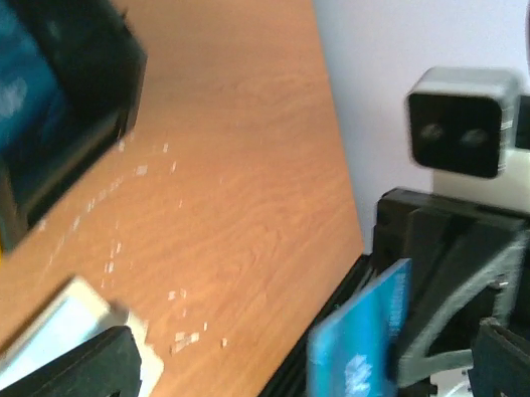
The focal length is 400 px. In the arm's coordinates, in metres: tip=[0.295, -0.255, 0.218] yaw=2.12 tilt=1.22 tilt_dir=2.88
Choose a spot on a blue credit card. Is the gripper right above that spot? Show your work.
Blue credit card: at (351, 390)
Going straight down, the gripper lands at: (303, 350)
Gap right in the picture ≈ 0.027 m
Gap up in the picture ≈ -0.013 m
Picture right, in the arm's axes = (cos(yaw), sin(yaw)) = (cos(2.12), sin(2.12)) = (-0.522, 0.853)
Picture up, in the arm's axes = (-sin(yaw), cos(yaw)) = (-0.853, -0.522)
Move = gap right × picture right + gap up × picture up = 0.027 × (-0.522, 0.853) + (-0.013) × (-0.853, -0.522) = (-0.003, 0.030) m
Target = tip + move = (0.295, -0.255) + (-0.003, 0.030) = (0.292, -0.225) m
Distance to move = √((-0.003)² + 0.030²) = 0.030 m
Lined up (within 0.02 m)? 0.030 ≥ 0.02, so no
